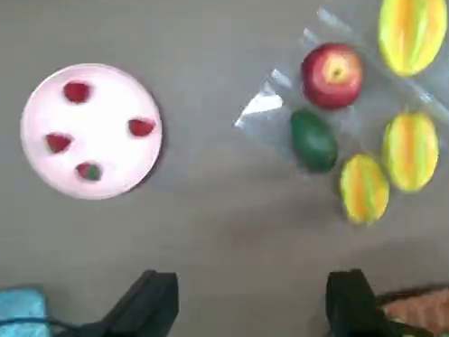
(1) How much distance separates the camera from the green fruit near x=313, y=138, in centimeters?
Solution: 49.4 cm
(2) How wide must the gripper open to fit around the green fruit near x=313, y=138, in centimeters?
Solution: 6.0 cm
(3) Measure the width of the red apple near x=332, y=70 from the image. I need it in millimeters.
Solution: 70 mm
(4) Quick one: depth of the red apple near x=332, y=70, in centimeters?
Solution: 40.9 cm
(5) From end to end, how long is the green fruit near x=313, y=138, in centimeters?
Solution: 9.6 cm
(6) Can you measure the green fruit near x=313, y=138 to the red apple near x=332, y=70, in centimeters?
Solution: 11.2 cm
